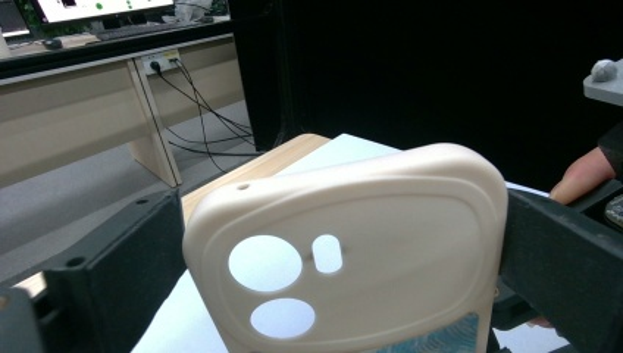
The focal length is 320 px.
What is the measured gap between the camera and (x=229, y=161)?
74.64 inches

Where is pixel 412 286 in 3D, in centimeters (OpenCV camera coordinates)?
(2.7, 2.9, 8.4)

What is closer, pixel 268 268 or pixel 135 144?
pixel 268 268

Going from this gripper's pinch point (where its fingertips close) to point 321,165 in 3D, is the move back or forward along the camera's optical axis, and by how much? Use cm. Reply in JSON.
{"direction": "forward", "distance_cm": 38.8}

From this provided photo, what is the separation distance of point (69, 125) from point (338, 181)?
5.287 ft

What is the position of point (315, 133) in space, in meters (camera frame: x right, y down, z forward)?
(0.021, -0.207, 1.502)

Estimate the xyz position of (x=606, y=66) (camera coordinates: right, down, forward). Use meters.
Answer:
(0.086, -0.032, 0.092)

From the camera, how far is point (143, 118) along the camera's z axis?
1498 millimetres

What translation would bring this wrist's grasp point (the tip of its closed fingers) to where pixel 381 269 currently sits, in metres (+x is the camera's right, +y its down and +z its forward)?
(0.008, 0.016, -0.032)

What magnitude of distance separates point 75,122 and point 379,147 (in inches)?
53.65

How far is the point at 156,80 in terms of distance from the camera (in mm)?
1457

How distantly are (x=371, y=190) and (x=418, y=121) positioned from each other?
107.7 cm

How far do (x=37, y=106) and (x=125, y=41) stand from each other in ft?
1.978

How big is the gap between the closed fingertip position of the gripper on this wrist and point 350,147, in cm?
43.7

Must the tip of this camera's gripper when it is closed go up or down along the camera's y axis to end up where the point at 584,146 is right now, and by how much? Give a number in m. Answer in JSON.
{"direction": "up", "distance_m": 0.082}

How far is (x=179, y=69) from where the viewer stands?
148.5 centimetres

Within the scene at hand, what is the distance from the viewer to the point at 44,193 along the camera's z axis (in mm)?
1811

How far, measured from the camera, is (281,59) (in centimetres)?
132.0

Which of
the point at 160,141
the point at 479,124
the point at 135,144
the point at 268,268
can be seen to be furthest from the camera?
the point at 135,144

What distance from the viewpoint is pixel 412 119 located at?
42.74 inches

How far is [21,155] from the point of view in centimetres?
124.3

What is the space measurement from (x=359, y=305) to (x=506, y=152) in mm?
995

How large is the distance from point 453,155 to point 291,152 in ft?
1.712

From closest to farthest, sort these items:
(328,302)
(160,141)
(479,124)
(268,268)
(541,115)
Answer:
(328,302) → (268,268) → (541,115) → (479,124) → (160,141)

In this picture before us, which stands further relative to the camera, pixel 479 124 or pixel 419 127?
pixel 419 127

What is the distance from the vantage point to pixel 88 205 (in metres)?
1.668
